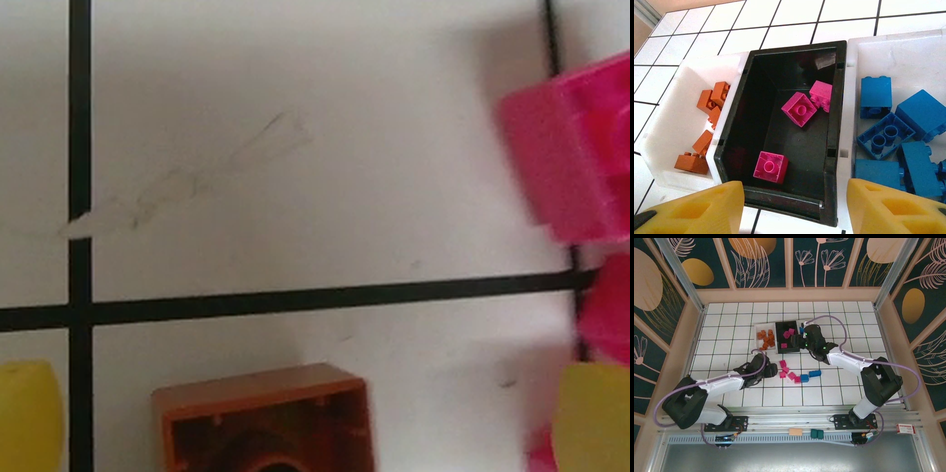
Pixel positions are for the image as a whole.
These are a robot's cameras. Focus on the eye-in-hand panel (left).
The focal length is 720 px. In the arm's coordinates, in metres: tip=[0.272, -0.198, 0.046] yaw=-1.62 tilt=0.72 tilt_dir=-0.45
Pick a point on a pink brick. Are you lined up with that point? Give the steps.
Pink brick: at (619, 138)
Spot straight below the gripper: (264, 377)
Error right in the picture ≈ 0.068 m
Error up in the picture ≈ 0.041 m
Picture right, in the arm's axes = (cos(yaw), sin(yaw)) = (cos(-1.62), sin(-1.62)) = (-0.049, -0.999)
Picture up, in the arm's axes = (-sin(yaw), cos(yaw)) = (0.999, -0.049)
Move = error right × picture right + error up × picture up = 0.068 × (-0.049, -0.999) + 0.041 × (0.999, -0.049) = (0.038, -0.070) m
Target = tip + move = (0.272, -0.198) + (0.038, -0.070) = (0.310, -0.268) m
Length of the move = √(0.038² + (-0.070)²) = 0.080 m
Lined up (within 0.02 m)? 0.080 ≥ 0.02, so no
